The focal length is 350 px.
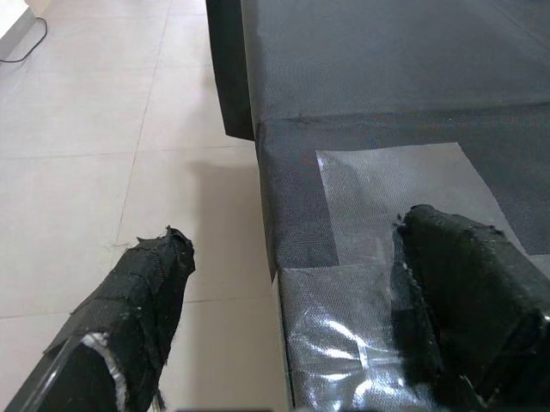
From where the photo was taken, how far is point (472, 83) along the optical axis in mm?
166

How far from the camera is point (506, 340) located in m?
0.062

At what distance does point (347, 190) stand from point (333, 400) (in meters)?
0.065

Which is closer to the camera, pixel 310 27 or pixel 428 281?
pixel 428 281

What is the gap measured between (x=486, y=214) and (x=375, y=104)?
0.220 feet

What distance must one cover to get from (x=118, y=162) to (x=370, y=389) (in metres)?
1.007

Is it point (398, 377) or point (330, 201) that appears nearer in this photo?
point (398, 377)

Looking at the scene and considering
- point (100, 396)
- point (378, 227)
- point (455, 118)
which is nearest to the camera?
point (100, 396)

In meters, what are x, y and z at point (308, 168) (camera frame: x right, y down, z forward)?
(0.011, -0.014, 0.127)

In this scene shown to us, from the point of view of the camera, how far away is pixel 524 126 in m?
0.145

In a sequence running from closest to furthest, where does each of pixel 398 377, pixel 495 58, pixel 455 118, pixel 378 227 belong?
pixel 398 377 < pixel 378 227 < pixel 455 118 < pixel 495 58

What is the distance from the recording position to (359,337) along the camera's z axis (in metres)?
0.089

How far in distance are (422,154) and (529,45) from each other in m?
0.126

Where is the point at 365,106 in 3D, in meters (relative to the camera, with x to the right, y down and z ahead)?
(0.038, -0.044, 0.152)

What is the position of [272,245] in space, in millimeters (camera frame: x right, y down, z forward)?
(-2, 12, 108)

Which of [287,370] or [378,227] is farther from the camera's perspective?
[378,227]

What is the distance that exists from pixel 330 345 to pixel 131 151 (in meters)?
1.016

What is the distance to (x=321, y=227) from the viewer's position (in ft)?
0.360

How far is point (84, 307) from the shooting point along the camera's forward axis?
0.063 meters

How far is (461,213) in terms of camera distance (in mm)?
114

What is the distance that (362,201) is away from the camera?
0.116 metres

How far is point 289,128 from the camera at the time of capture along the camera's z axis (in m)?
0.143

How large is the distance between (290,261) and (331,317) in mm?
20
